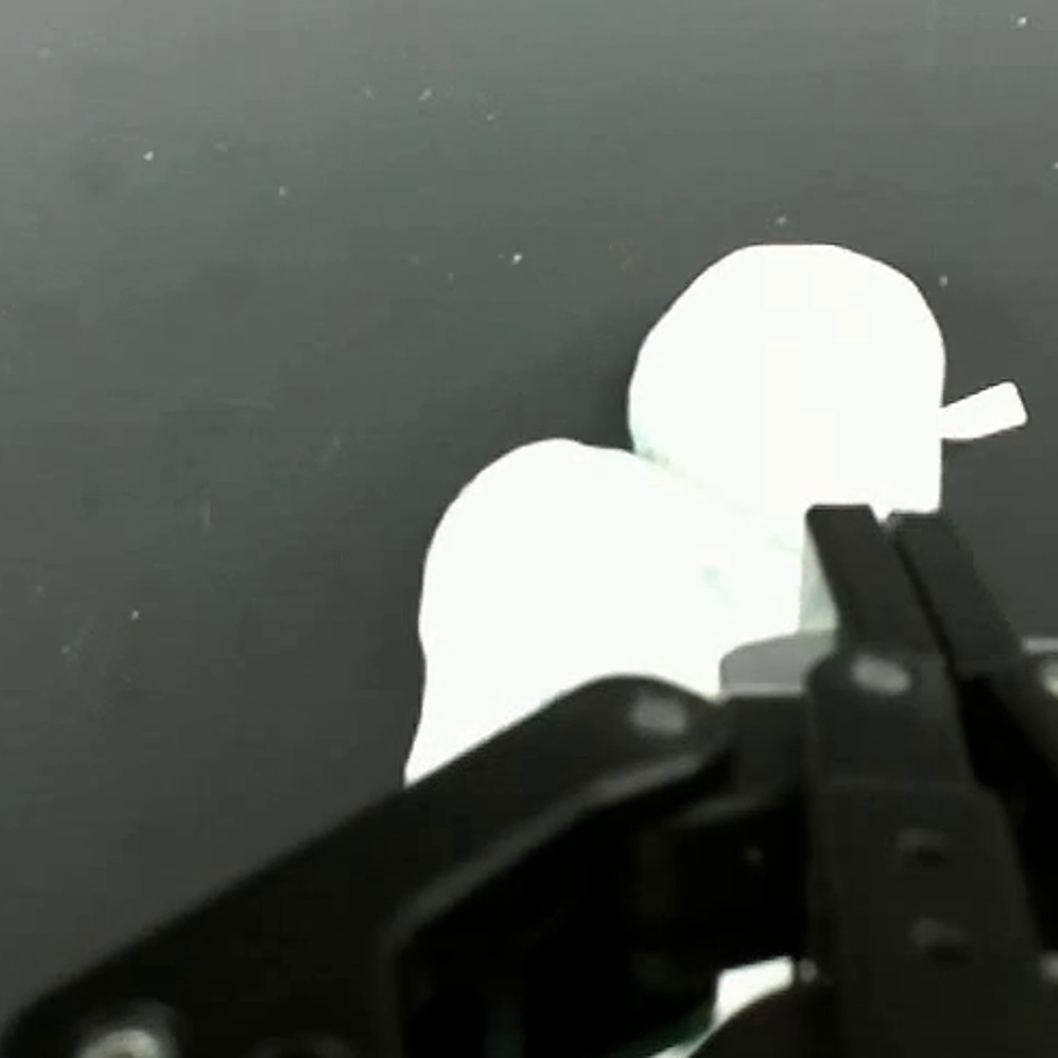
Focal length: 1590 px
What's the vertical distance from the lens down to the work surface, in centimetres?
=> 35.0 cm
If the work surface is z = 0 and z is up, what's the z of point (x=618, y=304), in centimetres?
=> 0.0 cm
